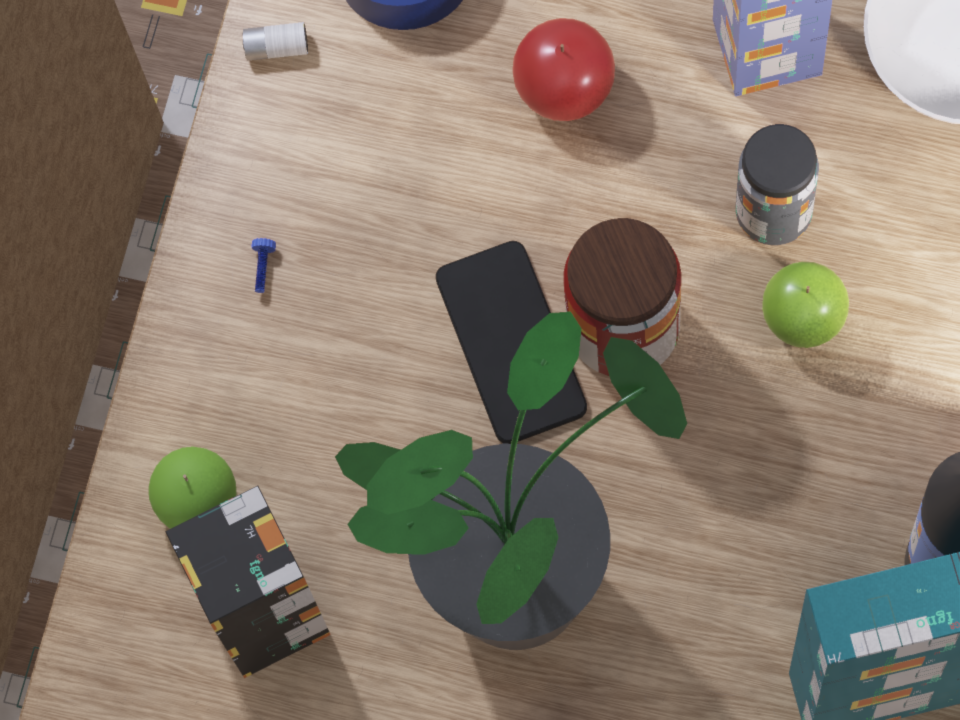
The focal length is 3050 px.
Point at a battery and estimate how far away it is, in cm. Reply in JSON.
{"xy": [275, 41], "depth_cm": 245.7}
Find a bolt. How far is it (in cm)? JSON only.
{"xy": [263, 252], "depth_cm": 241.6}
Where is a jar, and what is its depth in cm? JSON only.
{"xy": [623, 289], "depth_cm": 225.9}
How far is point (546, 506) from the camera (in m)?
2.22
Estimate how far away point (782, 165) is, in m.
2.30
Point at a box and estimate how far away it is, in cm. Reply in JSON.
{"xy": [248, 582], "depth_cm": 215.2}
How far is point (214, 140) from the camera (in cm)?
246.0
